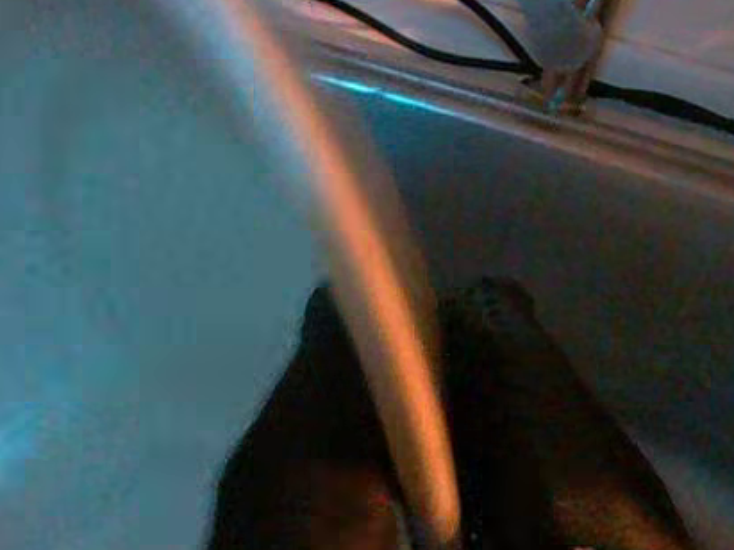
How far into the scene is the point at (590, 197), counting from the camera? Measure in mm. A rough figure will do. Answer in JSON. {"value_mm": 374}
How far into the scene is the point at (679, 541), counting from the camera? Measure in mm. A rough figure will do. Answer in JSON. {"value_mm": 59}
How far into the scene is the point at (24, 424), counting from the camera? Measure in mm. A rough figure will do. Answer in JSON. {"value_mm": 149}
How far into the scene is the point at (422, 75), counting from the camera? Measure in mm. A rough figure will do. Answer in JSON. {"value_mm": 392}
